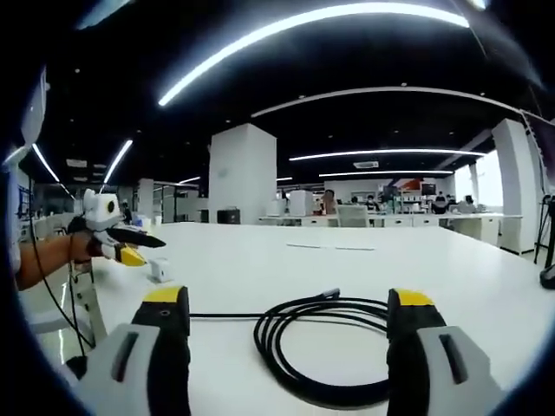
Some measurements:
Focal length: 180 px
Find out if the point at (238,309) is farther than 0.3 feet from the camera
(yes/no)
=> yes
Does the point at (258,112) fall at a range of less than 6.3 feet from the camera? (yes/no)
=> no
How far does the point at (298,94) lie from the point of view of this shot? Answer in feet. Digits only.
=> 8.6
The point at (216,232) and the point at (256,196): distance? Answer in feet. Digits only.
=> 8.3
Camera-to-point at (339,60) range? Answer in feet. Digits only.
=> 5.7
